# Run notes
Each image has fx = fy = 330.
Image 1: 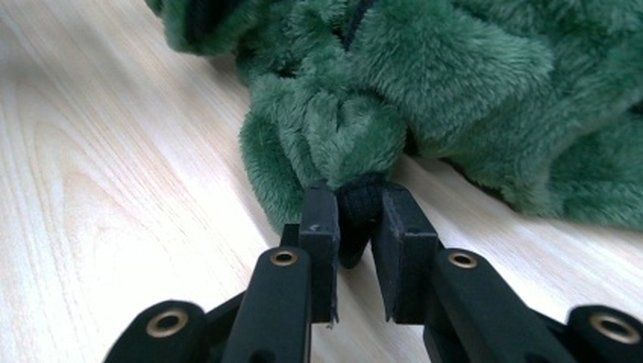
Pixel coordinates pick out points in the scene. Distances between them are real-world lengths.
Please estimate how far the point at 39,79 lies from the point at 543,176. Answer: 0.254 metres
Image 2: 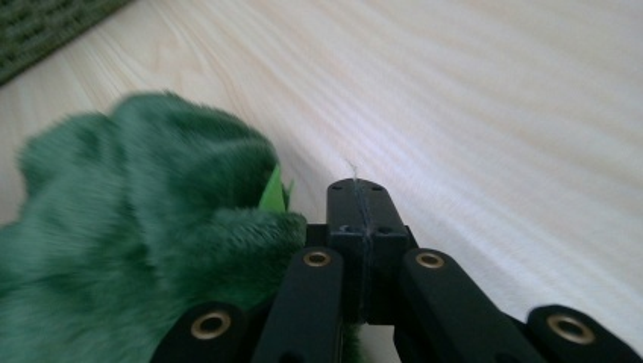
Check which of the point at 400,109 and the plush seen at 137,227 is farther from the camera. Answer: the point at 400,109
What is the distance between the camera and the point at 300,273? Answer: 0.065 metres
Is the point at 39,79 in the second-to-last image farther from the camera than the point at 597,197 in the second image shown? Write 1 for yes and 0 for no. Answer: 1
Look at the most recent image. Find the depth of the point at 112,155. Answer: 0.123 metres
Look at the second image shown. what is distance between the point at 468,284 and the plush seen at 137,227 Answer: 0.100 metres
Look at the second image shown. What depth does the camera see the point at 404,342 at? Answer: 0.071 metres
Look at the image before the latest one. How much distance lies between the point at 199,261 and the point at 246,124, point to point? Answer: 0.055 metres
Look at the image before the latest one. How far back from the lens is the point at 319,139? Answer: 0.114 metres
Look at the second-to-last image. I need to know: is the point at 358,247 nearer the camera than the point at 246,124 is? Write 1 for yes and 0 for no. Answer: 1
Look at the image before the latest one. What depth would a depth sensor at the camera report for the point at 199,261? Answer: 0.124 metres
